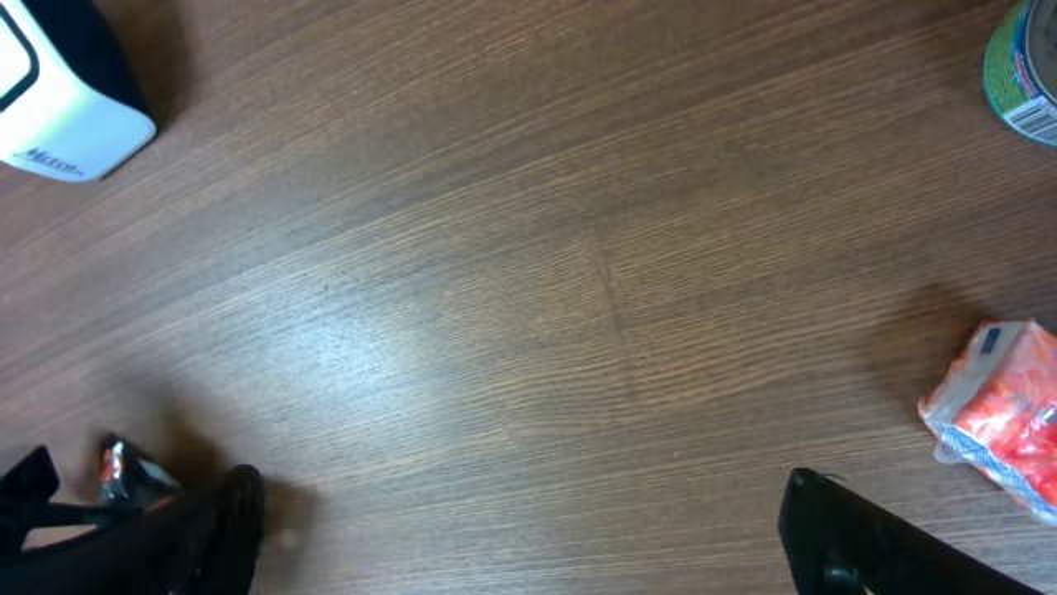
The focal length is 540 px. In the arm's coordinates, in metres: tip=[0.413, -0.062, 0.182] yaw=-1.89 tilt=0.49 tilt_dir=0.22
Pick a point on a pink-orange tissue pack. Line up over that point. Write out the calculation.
Pink-orange tissue pack: at (988, 412)
Going straight down, the gripper lands at: (622, 360)
Offset right in the image ≈ 0.143 m
Offset up in the image ≈ -0.009 m
Image right, in the arm's axes = (cos(yaw), sin(yaw)) = (cos(-1.89), sin(-1.89)) = (-0.314, -0.949)
Image up, in the arm's axes = (-sin(yaw), cos(yaw)) = (0.949, -0.314)
Move = offset right × image right + offset up × image up = 0.143 × (-0.314, -0.949) + (-0.009) × (0.949, -0.314) = (-0.053, -0.133) m
Target = tip + move = (0.413, -0.062) + (-0.053, -0.133) = (0.360, -0.195) m
Distance to move = √((-0.053)² + (-0.133)²) = 0.143 m
Already lined up (within 0.02 m)? 0.143 ≥ 0.02, so no
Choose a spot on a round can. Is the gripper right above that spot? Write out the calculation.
Round can: at (1021, 48)
Going straight down, the gripper lands at: (622, 360)
Offset right in the image ≈ 0.155 m
Offset up in the image ≈ 0.131 m
Image right, in the arm's axes = (cos(yaw), sin(yaw)) = (cos(-1.89), sin(-1.89)) = (-0.314, -0.949)
Image up, in the arm's axes = (-sin(yaw), cos(yaw)) = (0.949, -0.314)
Move = offset right × image right + offset up × image up = 0.155 × (-0.314, -0.949) + 0.131 × (0.949, -0.314) = (0.076, -0.188) m
Target = tip + move = (0.413, -0.062) + (0.076, -0.188) = (0.489, -0.250) m
Distance to move = √(0.076² + (-0.188)²) = 0.203 m
Lined up (within 0.02 m)? 0.203 ≥ 0.02, so no
